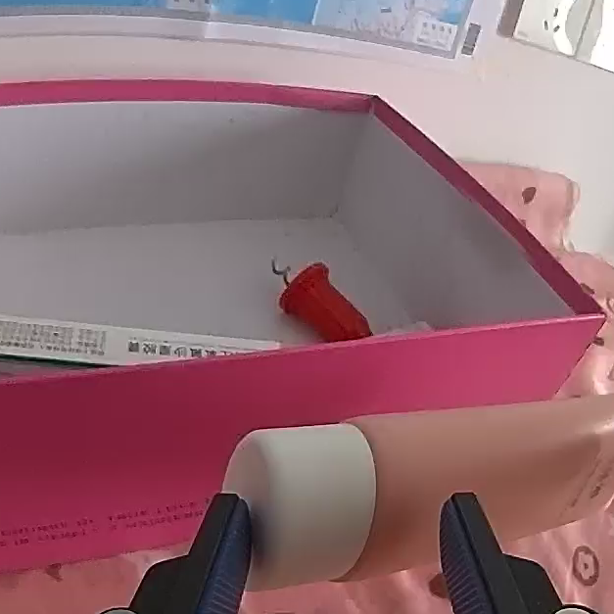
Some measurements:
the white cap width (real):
2.6 centimetres
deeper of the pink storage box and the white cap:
the pink storage box
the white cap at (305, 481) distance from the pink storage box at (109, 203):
31.2 centimetres
